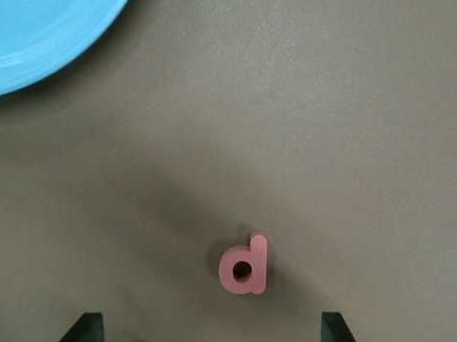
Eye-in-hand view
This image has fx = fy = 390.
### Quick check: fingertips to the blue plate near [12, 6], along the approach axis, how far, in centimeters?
Approx. 2.8 centimeters.

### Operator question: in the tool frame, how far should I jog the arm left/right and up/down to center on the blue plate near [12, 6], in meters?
0.096 meters to the left; 0.141 meters up.

